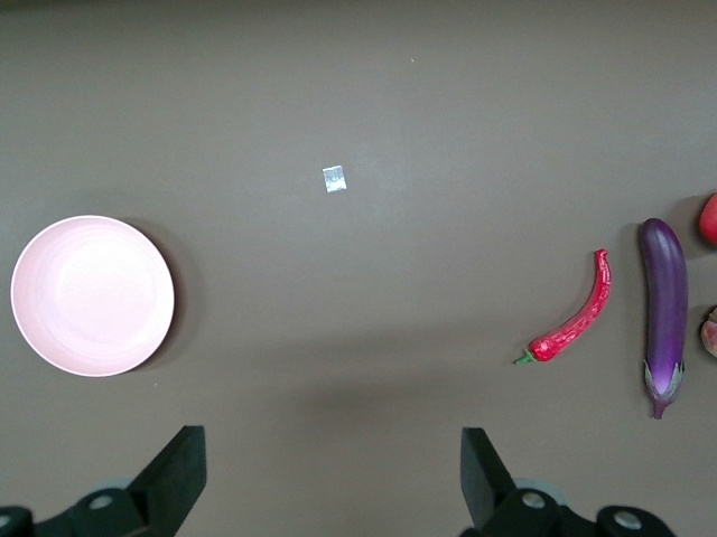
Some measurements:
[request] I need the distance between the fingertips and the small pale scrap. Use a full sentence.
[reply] Measured from the fingertips, the small pale scrap is 42 cm away.
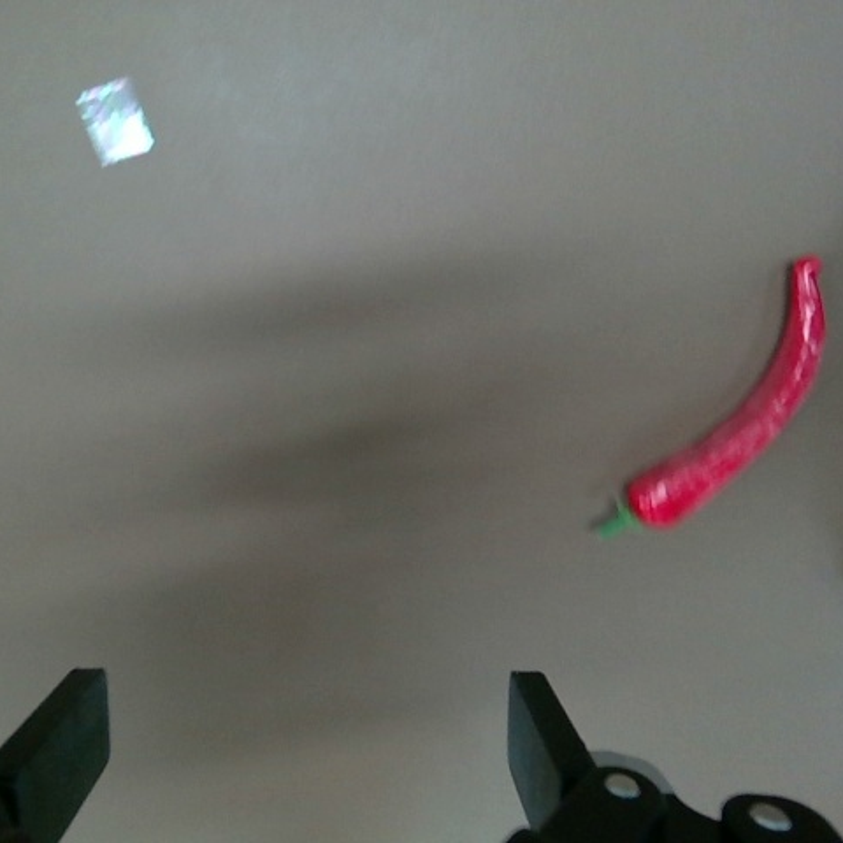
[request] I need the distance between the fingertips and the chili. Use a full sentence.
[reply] Measured from the fingertips, the chili is 30 cm away.
